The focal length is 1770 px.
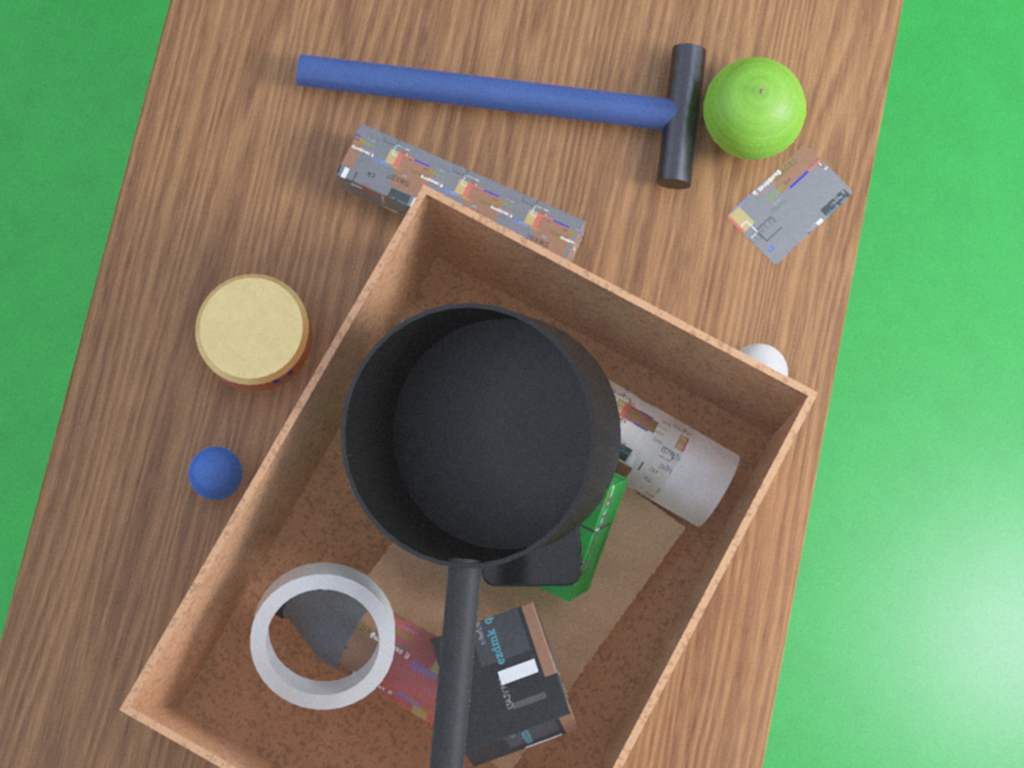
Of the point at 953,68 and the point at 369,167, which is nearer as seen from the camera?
the point at 369,167

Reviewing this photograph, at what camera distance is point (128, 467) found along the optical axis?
133.9 cm

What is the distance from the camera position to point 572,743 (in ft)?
4.254

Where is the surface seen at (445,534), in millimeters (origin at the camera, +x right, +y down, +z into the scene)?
(-46, 104, 1222)

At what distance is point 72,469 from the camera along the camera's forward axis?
133.9cm

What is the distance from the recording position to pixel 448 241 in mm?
1298

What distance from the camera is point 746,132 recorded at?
4.342 ft

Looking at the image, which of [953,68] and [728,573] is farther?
[953,68]

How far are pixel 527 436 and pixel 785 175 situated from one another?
326mm

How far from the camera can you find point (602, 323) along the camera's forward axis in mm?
1287

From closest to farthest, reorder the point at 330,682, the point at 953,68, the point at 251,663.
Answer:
1. the point at 330,682
2. the point at 251,663
3. the point at 953,68

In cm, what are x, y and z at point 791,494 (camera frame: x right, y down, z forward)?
(21.0, 8.3, 133.3)

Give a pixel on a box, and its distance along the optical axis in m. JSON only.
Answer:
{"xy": [409, 167], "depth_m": 1.343}

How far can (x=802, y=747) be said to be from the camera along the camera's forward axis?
7.053 ft

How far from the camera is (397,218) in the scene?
137.5cm

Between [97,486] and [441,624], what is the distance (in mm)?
284

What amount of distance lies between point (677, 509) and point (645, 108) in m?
0.315
